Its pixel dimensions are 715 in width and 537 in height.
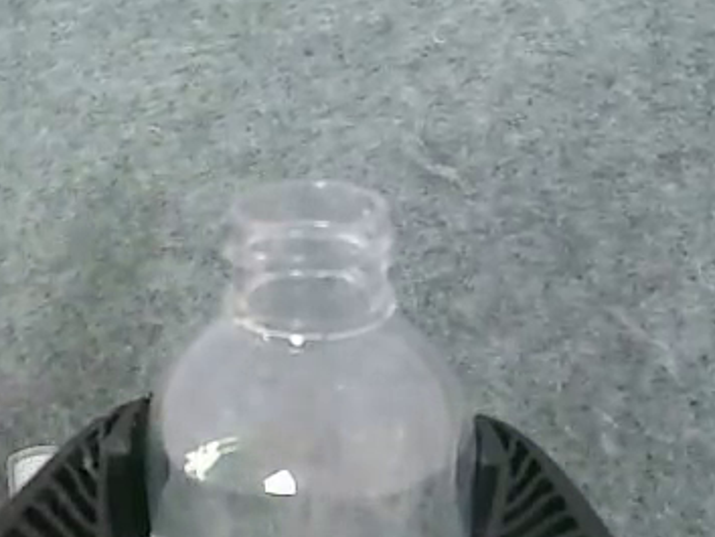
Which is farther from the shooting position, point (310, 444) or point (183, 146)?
point (183, 146)

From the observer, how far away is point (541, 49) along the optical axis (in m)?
0.389

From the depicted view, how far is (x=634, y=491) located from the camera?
0.945 ft

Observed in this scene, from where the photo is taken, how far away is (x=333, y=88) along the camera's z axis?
1.285 feet

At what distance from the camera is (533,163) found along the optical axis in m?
0.360

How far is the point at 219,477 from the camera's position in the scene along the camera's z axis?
0.125 m

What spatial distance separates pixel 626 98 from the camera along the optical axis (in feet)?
1.214

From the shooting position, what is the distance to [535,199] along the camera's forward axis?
0.352 m

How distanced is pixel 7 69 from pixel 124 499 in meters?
0.344

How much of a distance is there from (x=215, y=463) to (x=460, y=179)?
0.251 m

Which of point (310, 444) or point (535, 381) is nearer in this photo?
point (310, 444)

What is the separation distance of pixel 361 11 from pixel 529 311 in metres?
0.165

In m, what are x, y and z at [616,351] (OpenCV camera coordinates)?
(0.089, 0.029, 0.317)

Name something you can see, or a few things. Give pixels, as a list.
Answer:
- clear bottle (304, 436)

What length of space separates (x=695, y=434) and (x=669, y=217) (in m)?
0.085

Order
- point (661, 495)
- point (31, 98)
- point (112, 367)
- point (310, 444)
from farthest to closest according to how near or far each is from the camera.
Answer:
1. point (31, 98)
2. point (112, 367)
3. point (661, 495)
4. point (310, 444)

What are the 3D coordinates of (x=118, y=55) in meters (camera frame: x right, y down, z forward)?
(-0.108, -0.096, 0.414)

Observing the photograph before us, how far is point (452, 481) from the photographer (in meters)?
0.132
